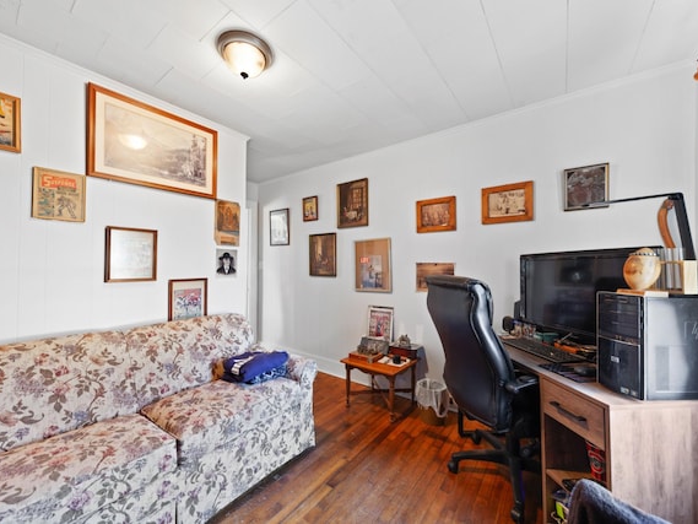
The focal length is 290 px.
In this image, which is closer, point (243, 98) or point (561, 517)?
point (561, 517)

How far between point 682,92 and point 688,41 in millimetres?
297

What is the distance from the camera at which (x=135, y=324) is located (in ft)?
6.55

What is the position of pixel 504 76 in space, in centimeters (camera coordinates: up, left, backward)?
(122, -102, -195)

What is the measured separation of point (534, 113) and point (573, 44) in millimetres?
654

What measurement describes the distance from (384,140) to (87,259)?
2584mm

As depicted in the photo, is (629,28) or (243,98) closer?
(629,28)

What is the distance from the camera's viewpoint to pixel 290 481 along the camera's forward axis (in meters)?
1.74

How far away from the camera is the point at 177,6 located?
134 centimetres

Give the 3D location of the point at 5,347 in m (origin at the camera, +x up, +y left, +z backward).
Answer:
(-0.44, 1.74, -1.40)

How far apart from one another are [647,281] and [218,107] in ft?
9.05

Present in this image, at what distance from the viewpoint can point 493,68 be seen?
1857 mm

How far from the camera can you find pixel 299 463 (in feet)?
6.27

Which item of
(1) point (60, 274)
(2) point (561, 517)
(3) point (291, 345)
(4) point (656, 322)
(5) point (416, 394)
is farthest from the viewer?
(3) point (291, 345)

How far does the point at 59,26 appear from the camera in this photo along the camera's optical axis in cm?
145

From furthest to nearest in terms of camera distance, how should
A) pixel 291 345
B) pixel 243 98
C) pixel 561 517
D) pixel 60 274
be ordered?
1. pixel 291 345
2. pixel 243 98
3. pixel 60 274
4. pixel 561 517

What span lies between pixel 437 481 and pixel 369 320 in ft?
5.03

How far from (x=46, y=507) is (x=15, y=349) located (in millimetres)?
870

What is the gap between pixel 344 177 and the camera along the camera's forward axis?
3.34 m

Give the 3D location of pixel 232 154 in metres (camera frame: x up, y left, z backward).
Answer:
(1.00, 1.09, -2.65)

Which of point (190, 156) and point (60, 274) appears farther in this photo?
point (190, 156)

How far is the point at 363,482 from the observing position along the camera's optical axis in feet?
5.72

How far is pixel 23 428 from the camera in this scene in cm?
129
